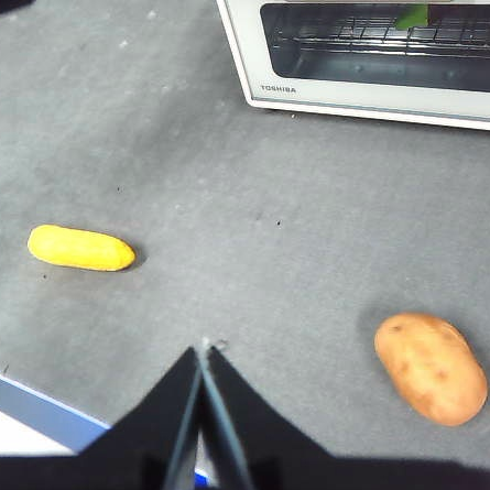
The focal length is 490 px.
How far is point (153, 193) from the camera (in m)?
0.601
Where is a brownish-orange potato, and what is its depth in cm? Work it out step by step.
Pixel: (431, 363)
Edges: (397, 387), (468, 346)
Apparent span = √((468 - 397)² + (387 - 346)²) = 82 px
True span ≈ 6.0 cm
Distance = focal length · true span / apparent span = 490 · 6.0 / 82 = 35.9 cm
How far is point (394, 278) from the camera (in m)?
0.460
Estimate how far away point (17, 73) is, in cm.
81.3
